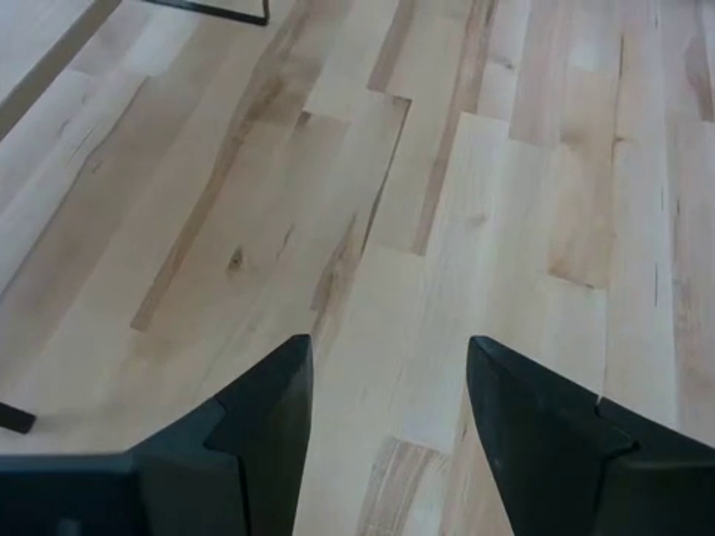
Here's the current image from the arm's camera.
closer one (pixel x=367, y=174, pixel x=428, y=57) ... Pixel x=367, y=174.
greater camera distance (pixel x=644, y=72, pixel x=401, y=191) ... Pixel x=644, y=72.
est. distance pixel x=401, y=191 to pixel x=136, y=185 ... 206 millimeters.
pixel x=136, y=185 depth from viewpoint ... 369 millimeters.
